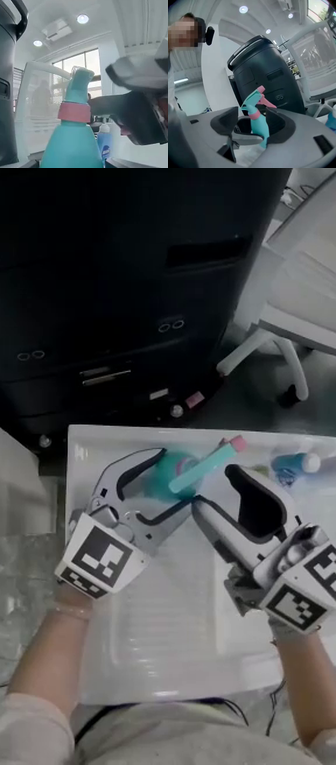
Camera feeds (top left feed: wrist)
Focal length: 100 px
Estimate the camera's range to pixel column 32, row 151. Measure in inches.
15.5 in.
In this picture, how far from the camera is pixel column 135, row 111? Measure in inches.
5.1 in.
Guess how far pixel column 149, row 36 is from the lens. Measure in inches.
103.1 in.
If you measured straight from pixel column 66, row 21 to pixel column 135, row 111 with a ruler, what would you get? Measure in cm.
568.8 cm.
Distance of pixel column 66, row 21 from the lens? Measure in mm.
4855 mm.
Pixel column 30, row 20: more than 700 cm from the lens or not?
No.
